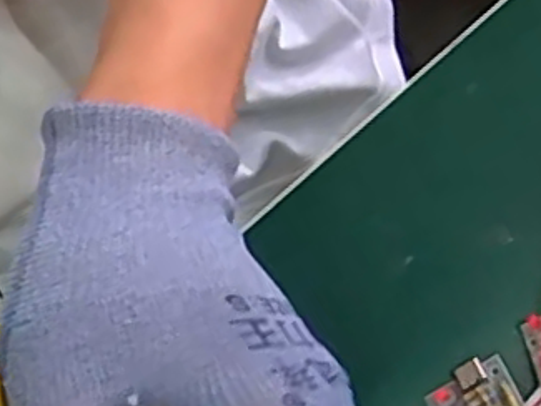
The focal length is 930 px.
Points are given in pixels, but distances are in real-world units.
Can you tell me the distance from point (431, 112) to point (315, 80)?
144 millimetres

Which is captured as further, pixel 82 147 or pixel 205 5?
pixel 205 5

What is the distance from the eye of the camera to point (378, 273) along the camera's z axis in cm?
28.6

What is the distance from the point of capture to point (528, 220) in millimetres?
278

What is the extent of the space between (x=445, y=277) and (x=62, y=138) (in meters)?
0.117

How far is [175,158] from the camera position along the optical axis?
253 mm

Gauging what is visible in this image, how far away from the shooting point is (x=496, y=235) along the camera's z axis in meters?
0.279

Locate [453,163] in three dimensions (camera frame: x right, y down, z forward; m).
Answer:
(0.057, -0.012, 0.288)

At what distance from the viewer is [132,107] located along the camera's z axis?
0.251 m

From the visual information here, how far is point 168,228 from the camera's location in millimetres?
237

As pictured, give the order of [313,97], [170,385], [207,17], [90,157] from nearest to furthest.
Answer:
1. [170,385]
2. [90,157]
3. [207,17]
4. [313,97]

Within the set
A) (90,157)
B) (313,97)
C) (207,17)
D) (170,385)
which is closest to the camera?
(170,385)

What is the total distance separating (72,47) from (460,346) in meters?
0.184

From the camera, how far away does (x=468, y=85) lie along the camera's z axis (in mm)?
286

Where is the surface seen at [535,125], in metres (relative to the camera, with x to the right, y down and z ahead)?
(0.083, -0.024, 0.286)

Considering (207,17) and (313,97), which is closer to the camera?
(207,17)

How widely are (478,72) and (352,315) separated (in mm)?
86

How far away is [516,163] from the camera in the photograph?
0.929ft

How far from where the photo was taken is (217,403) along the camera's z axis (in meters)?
0.212

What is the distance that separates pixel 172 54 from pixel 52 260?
0.070 meters

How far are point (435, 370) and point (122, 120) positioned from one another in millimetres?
115

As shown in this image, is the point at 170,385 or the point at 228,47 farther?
the point at 228,47

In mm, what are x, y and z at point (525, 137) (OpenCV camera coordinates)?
(80, -21, 285)
